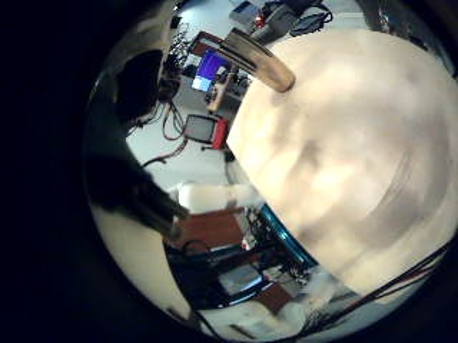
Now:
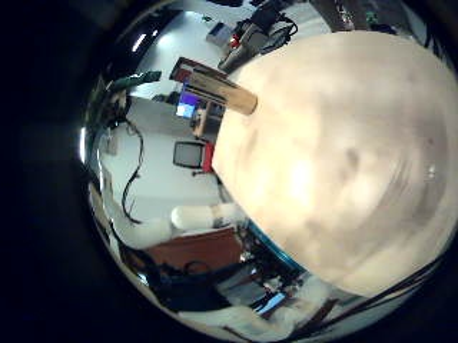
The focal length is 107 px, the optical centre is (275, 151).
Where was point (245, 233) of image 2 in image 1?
[255, 218]
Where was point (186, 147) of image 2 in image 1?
[198, 121]
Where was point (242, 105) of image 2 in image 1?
[277, 79]
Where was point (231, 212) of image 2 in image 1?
[246, 195]
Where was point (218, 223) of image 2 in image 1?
[230, 206]
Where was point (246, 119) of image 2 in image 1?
[279, 96]
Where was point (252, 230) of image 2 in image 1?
[264, 216]
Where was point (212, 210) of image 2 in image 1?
[226, 192]
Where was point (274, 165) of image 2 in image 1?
[311, 152]
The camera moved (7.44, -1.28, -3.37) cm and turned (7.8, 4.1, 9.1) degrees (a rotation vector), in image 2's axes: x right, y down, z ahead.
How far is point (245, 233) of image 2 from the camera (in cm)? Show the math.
In image 1: (255, 218)
Lens distortion: too large to triangulate
Depth by eye ≈ 42.5 cm
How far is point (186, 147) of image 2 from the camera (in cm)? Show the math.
In image 1: (198, 121)
Lens distortion: too large to triangulate
Depth by eye ≈ 152.2 cm
